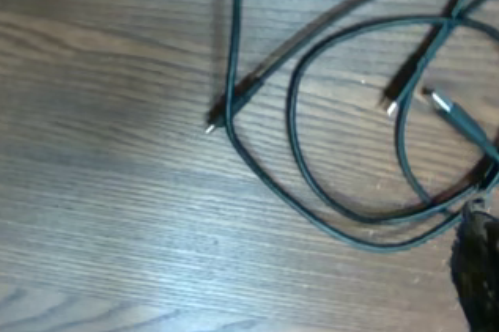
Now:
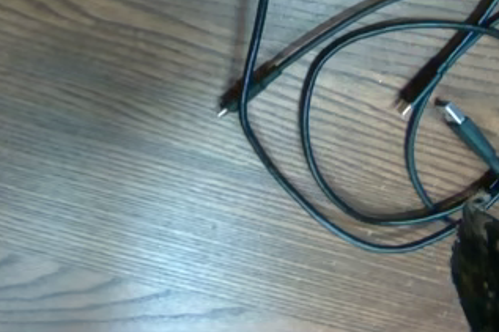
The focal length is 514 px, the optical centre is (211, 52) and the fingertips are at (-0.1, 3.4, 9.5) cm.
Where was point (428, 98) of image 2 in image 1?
[412, 93]
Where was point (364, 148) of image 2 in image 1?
[355, 149]
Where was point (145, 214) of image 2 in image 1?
[146, 236]
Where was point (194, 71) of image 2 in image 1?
[178, 91]
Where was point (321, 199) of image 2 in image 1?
[318, 204]
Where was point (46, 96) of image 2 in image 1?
[37, 130]
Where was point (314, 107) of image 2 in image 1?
[301, 113]
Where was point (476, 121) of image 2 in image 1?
[464, 109]
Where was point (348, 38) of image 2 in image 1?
[326, 43]
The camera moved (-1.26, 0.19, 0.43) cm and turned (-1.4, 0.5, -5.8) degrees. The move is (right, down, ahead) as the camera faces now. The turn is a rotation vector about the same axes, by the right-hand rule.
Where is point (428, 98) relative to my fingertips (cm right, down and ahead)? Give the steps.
Match in image 1: (412, 93)
Lens distortion: small
Corrected for the turn = (412, 93) rotated by (1.4, -0.5, 5.8) degrees = (402, 100)
Disparity in x = 402 - 428 = -26 px
Pixels from centre = 402 - 211 = 191 px
Depth = (focal length * move right - pixels from centre * move ahead) / disparity = (514 * (-1.26) - 191 * 0.43) / (-26) = (-647.64 - 82.13) / (-26) = -729.77 / (-26) = 28.1 cm
Right of the camera = (x - centre x) * depth / focal length = (428 - 211) * 28.1 / 514 = 11.9 cm
Down from the camera = (y - centre y) * depth / focal length = (98 - 52) * 28.1 / 514 = 2.5 cm
From the fingertips = (right, down, depth) - fingertips = (11.9, 2.5, 28.1) - (-0.1, 3.4, 9.5) = (12.0, -0.9, 18.6) cm
Is that point where the fingertips would close? no
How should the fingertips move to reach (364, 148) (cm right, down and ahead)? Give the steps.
Match in image 1: (355, 149)
Lens distortion: small
Corrected for the turn = (355, 149) rotated by (1.4, -0.5, 5.8) degrees = (340, 150)
Disparity in x = 340 - 364 = -24 px
Pixels from centre = 340 - 211 = 129 px
Depth = (focal length * move right - pixels from centre * move ahead) / disparity = (514 * (-1.26) - 129 * 0.43) / (-24) = (-647.64 - 55.47) / (-24) = -703.11 / (-24) = 29.3 cm
Right of the camera = (x - centre x) * depth / focal length = (364 - 211) * 29.3 / 514 = 8.7 cm
Down from the camera = (y - centre y) * depth / focal length = (148 - 52) * 29.3 / 514 = 5.5 cm
From the fingertips = (right, down, depth) - fingertips = (8.7, 5.5, 29.3) - (-0.1, 3.4, 9.5) = (8.8, 2.1, 19.8) cm
Is that point where the fingertips would close? no
